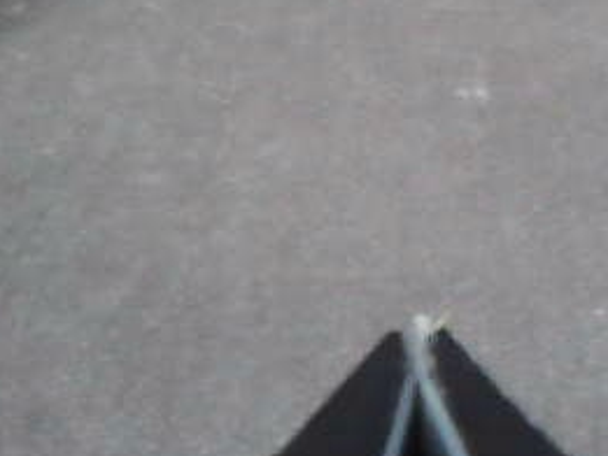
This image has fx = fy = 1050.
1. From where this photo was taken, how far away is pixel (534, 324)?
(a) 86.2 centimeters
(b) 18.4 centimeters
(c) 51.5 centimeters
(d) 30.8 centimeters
(d)
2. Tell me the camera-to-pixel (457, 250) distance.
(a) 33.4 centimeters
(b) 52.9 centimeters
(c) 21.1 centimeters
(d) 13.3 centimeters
(a)
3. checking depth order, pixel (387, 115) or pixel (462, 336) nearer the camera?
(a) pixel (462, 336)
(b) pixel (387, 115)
(a)
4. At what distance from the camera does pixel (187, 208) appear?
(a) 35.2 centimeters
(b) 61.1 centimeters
(a)
